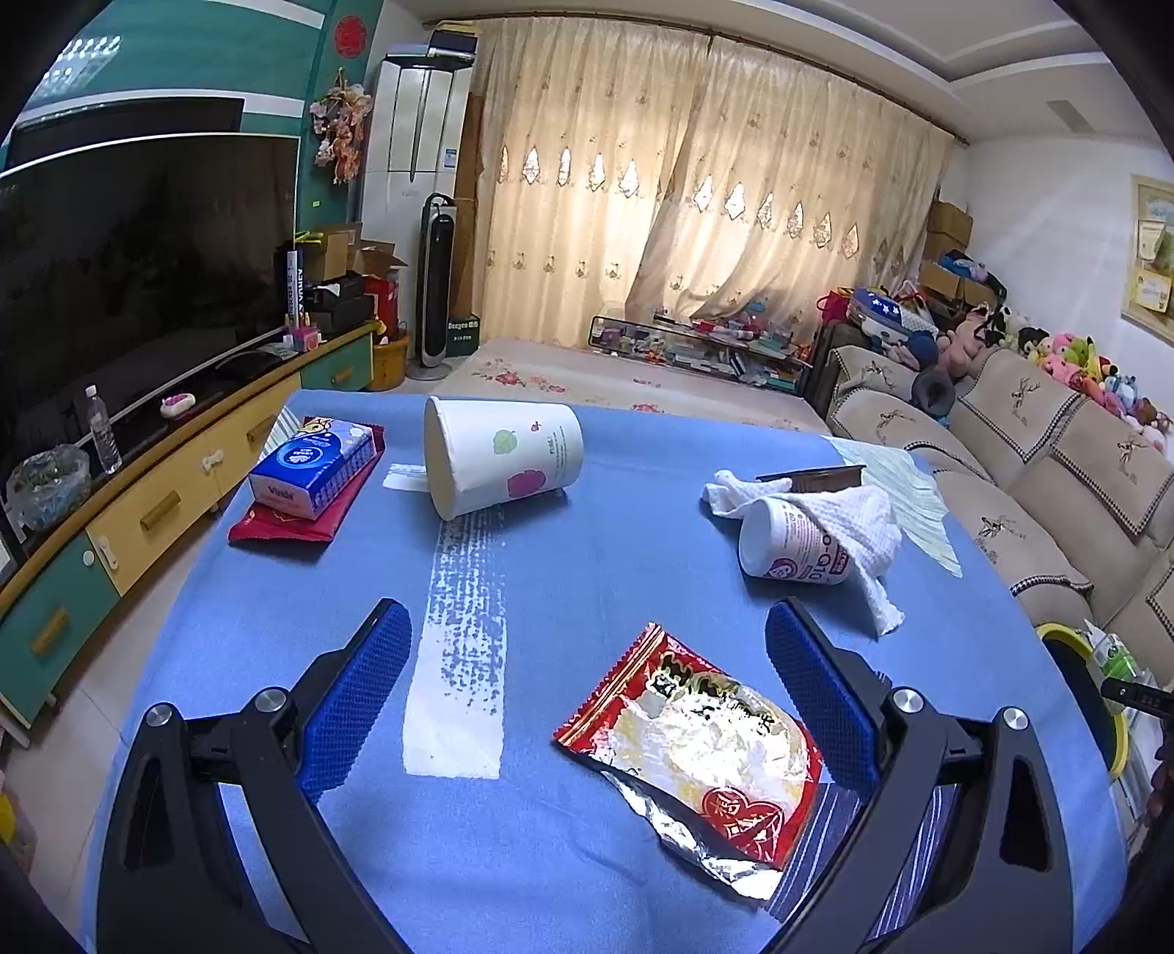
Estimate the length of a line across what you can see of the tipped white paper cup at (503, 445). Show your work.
Physical span ≈ 5.8 cm
Edges: (503, 401), (503, 503)
Apparent span = 503 − 401 = 102 px
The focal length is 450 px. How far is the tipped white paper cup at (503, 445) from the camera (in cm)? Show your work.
Depth = focal length × physical span ÷ apparent span = 450 × 5.8 ÷ 102 = 25.6 cm
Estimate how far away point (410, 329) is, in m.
2.159
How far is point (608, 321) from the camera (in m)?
2.474
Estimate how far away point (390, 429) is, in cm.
31.3
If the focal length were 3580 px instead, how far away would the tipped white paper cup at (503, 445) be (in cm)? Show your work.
Depth = focal length × physical span ÷ apparent span = 3580 × 5.8 ÷ 102 = 203.6 cm
